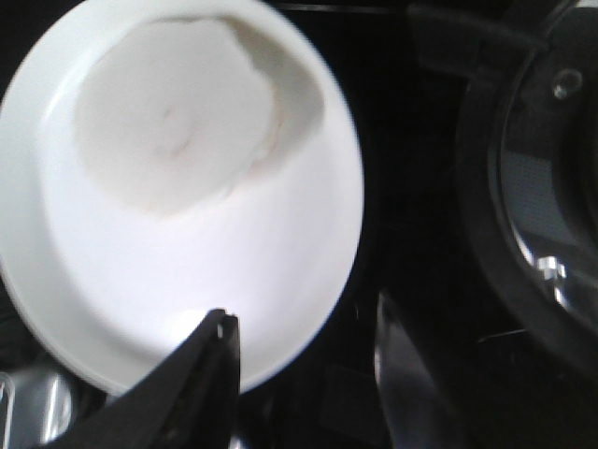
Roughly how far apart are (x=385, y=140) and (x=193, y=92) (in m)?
0.091

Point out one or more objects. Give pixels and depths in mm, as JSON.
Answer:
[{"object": "plate", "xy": [280, 281], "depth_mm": 200}]

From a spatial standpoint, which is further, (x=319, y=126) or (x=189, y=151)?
(x=189, y=151)

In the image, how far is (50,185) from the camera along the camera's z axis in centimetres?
23.8

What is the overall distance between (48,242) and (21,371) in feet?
0.221

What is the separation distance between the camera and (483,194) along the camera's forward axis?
0.550 ft

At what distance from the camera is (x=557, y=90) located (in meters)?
0.157

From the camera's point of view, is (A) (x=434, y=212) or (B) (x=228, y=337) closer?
(B) (x=228, y=337)

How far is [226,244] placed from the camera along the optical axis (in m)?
0.209

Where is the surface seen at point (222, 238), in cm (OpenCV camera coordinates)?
(-3.3, 1.1, 20.9)

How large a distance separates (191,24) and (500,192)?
0.150 m

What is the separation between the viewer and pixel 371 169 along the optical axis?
0.191m

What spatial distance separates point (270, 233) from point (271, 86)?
64 millimetres

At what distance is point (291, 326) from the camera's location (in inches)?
7.79

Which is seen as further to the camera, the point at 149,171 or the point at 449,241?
the point at 149,171

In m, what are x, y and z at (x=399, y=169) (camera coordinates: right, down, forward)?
(0.042, -0.018, 0.187)

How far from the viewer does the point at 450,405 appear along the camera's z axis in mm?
70

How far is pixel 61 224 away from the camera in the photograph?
0.777ft
